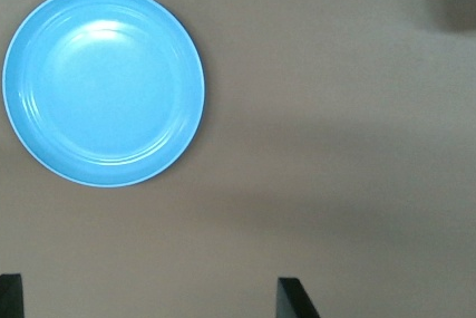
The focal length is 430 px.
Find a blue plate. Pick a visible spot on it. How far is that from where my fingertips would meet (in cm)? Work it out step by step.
Where the fingertips would meet: pixel (153, 287), depth ≈ 16.4 cm
Blue plate: pixel (104, 78), depth ≈ 44.0 cm
Forward = object depth - fingertip depth = 44.0 - 16.4 = 27.6 cm
Right of the fingertips ≈ -6.9 cm
Down from the fingertips ≈ -11.2 cm
Total distance = √(forward² + right² + down²) = √(27.6² + (-6.9)² + (-11.2)²) = 30.6 cm
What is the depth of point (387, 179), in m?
0.464
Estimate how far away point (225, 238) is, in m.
0.482
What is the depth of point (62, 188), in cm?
47.3
